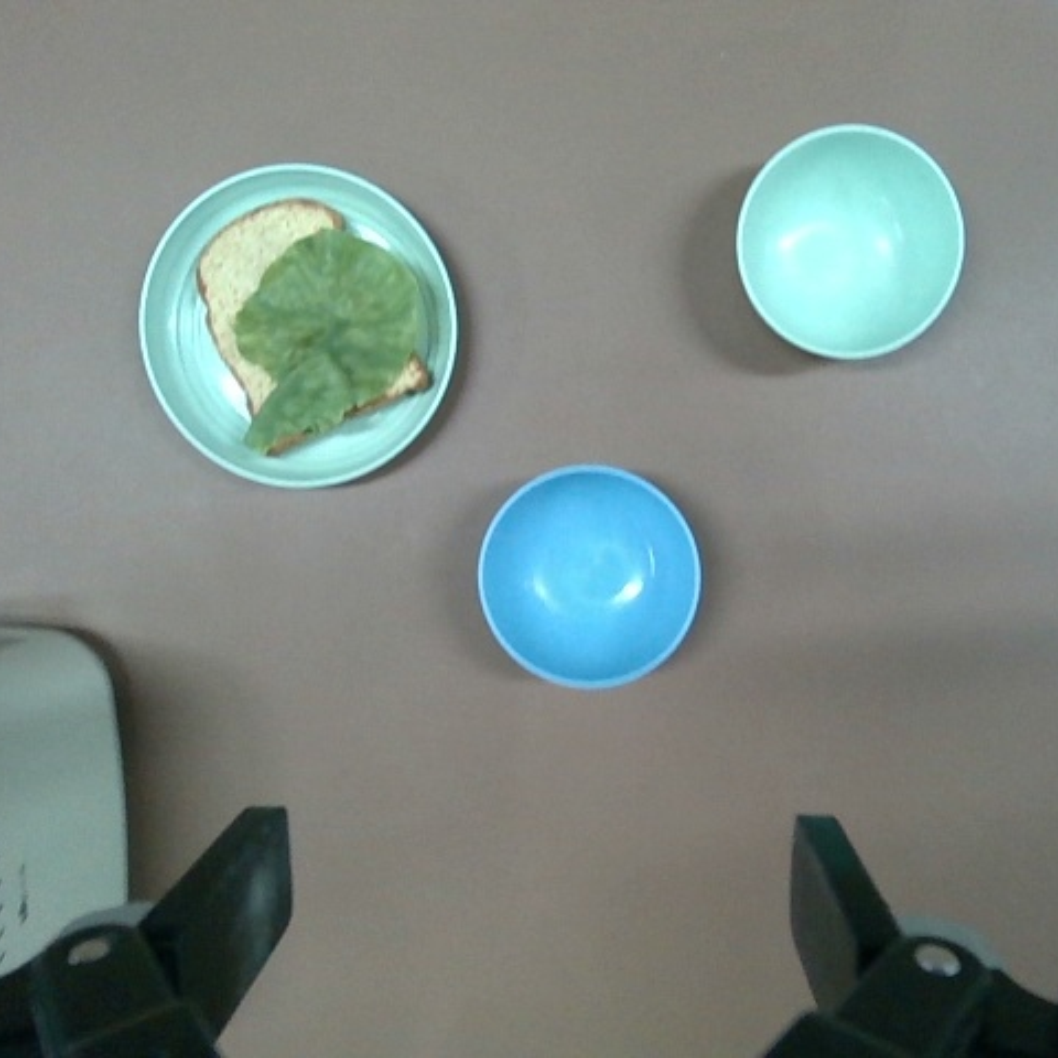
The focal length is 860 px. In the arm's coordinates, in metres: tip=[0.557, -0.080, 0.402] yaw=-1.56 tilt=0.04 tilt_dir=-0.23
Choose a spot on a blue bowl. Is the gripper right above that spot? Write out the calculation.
Blue bowl: at (591, 560)
Going straight down, the gripper lands at: (575, 604)
Gap right in the picture ≈ 0.011 m
Gap up in the picture ≈ 0.029 m
Picture right, in the arm's axes = (cos(yaw), sin(yaw)) = (cos(-1.56), sin(-1.56)) = (0.011, -1.000)
Picture up, in the arm's axes = (-sin(yaw), cos(yaw)) = (1.000, 0.011)
Move = gap right * picture right + gap up * picture up = 0.011 * (0.011, -1.000) + 0.029 * (1.000, 0.011) = (0.029, -0.011) m
Goal = tip + move = (0.557, -0.080) + (0.029, -0.011) = (0.586, -0.091) m
Distance to move = sqrt(0.029^2 + (-0.011)^2) = 0.031 m
Lined up (within 0.02 m)? 0.031 >= 0.02, so no
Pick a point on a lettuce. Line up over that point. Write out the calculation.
Lettuce: at (331, 320)
Going straight down, the gripper lands at: (575, 604)
Gap right in the picture ≈ -0.147 m
Gap up in the picture ≈ 0.184 m
Picture right, in the arm's axes = (cos(yaw), sin(yaw)) = (cos(-1.56), sin(-1.56)) = (0.011, -1.000)
Picture up, in the arm's axes = (-sin(yaw), cos(yaw)) = (1.000, 0.011)
Move = gap right * picture right + gap up * picture up = -0.147 * (0.011, -1.000) + 0.184 * (1.000, 0.011) = (0.182, 0.149) m
Goal = tip + move = (0.557, -0.080) + (0.182, 0.149) = (0.739, 0.069) m
Distance to move = sqrt(0.182^2 + 0.149^2) = 0.235 m
Already lined up (within 0.02 m)? 0.235 >= 0.02, so no
